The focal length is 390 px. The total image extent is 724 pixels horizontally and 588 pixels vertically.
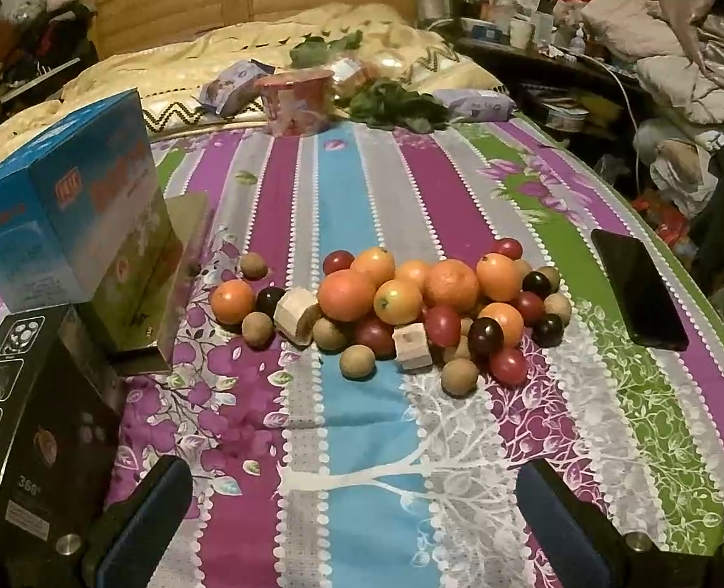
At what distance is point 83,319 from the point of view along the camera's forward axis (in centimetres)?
21.4

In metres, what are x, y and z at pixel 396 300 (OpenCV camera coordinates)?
(0.023, 0.004, 0.263)

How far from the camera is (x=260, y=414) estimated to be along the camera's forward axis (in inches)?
9.75

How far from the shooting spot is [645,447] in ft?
0.697

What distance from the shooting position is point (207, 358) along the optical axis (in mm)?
278

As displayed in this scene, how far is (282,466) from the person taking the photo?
0.728ft

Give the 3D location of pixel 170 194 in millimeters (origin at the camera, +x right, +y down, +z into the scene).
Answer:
(-261, -145, 480)

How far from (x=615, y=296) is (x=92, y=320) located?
17.32 inches

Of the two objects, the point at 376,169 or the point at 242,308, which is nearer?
the point at 242,308

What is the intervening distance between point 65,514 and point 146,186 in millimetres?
268

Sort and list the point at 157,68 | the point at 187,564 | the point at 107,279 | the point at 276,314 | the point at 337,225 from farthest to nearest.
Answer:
1. the point at 157,68
2. the point at 337,225
3. the point at 276,314
4. the point at 107,279
5. the point at 187,564

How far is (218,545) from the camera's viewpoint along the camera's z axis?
0.176 meters

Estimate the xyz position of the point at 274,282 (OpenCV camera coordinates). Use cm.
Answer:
(-7.8, -1.1, 34.0)

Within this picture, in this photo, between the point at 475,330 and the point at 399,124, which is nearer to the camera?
the point at 475,330

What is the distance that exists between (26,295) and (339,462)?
239 millimetres

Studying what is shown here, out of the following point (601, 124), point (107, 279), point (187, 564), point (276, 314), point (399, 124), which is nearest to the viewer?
point (187, 564)

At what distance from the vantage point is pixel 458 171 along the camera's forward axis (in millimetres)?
482

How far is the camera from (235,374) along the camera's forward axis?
0.893ft

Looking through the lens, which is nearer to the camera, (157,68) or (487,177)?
(487,177)

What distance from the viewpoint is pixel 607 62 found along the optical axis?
1118 mm

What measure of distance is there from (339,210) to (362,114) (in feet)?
1.020

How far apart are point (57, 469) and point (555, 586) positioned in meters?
0.291

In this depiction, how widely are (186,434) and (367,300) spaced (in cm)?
15.6
